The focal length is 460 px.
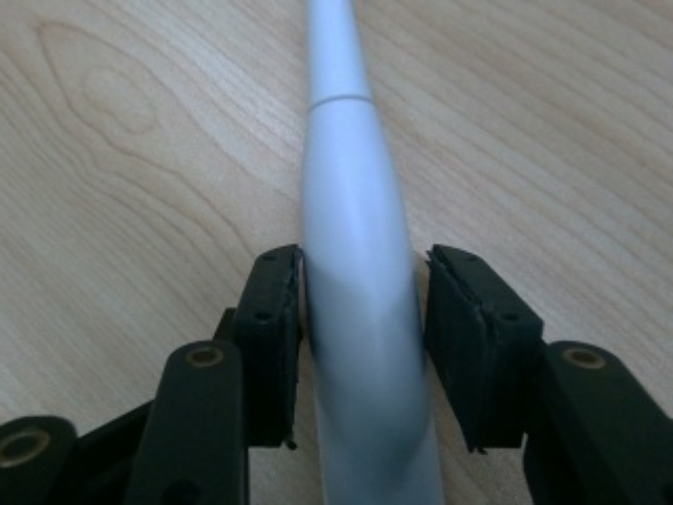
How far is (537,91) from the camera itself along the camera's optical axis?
120mm

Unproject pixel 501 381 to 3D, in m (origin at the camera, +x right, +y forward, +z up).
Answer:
(0.025, 0.070, -0.020)

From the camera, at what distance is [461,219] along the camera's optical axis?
11.6 cm

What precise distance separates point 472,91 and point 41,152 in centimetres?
11.5

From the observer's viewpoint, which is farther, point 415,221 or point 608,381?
point 415,221

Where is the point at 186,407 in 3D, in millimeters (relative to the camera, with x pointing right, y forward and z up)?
(-19, 57, -20)

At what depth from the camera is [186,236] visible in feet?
0.382

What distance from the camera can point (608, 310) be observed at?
11.3 cm

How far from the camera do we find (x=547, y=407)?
64 mm

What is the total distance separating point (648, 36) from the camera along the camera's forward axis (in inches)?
4.77

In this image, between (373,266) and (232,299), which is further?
(232,299)

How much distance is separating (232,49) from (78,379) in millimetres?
94

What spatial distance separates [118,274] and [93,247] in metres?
0.010

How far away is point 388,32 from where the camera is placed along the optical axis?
12.2 cm

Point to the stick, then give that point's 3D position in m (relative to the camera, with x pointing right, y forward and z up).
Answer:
[350, 190], at (0.003, 0.088, 0.012)

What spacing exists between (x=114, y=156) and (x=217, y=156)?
0.028 m

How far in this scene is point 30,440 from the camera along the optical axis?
5.4 cm

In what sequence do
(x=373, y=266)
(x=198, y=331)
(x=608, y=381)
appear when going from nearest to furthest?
(x=608, y=381), (x=373, y=266), (x=198, y=331)
